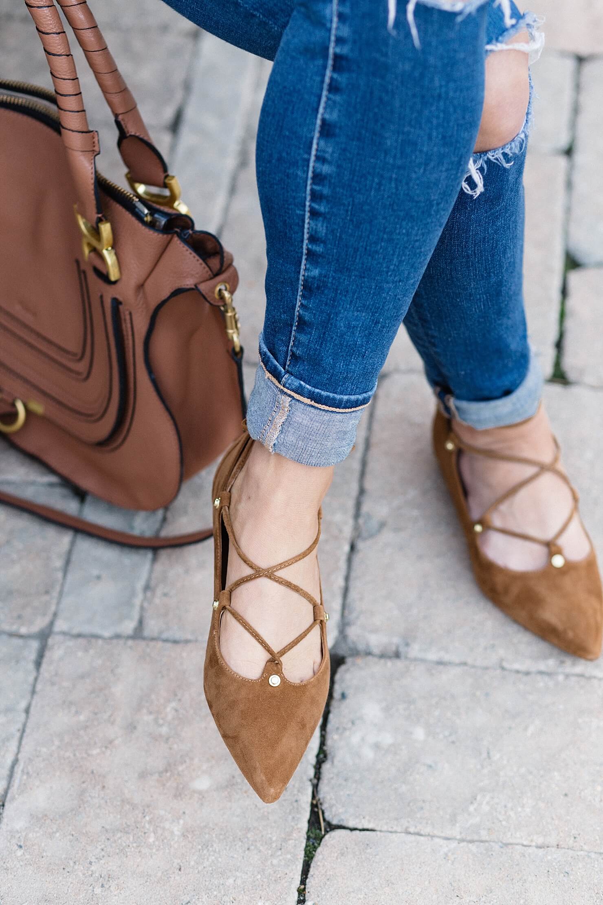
The real-world length of the tan suede lace-up flat located at x=271, y=697 comes to approximately 10.1 inches.
Based on the photo, the length of the gold hardware buckle located at x=98, y=243 is estimated at 2.5 inches.
For the tan suede lace-up flat located at x=271, y=697, the width is 3.5 inches.
Measured from the camera, the gold hardware buckle located at x=98, y=243 is 36.4 inches away.
